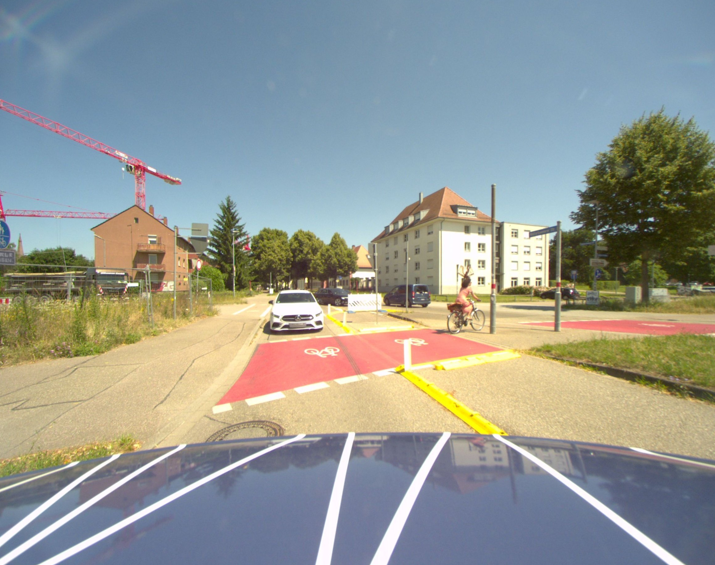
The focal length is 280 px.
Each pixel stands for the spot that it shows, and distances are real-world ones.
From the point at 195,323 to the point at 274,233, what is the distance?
233 ft

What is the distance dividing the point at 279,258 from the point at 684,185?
63637mm

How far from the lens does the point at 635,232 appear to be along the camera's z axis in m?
18.1

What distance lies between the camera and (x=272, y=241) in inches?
2915

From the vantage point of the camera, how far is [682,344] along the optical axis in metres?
7.18

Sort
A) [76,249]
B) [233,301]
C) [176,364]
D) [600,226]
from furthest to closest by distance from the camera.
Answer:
[76,249] > [233,301] > [600,226] > [176,364]

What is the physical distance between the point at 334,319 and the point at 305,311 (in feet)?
16.5

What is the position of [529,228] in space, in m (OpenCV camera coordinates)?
(29.43, -9.23, 49.43)

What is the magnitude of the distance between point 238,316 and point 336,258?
1306 inches

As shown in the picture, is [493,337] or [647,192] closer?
[493,337]

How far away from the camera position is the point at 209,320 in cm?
1282

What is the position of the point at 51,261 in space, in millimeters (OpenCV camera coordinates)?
(-63206, -4321, 57061)

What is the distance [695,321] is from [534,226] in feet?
136

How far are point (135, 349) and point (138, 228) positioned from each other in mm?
41736

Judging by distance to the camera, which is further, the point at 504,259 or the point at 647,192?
the point at 504,259

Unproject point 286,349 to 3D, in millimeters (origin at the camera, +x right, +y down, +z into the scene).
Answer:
(-1921, 1812, 7457)

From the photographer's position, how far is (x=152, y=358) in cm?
631

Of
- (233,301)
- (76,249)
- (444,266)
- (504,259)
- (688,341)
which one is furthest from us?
(76,249)

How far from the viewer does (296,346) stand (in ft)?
25.8

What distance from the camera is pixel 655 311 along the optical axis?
16158 mm

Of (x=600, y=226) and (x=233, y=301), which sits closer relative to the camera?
(x=600, y=226)

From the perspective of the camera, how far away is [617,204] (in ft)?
59.5

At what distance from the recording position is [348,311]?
17274 mm
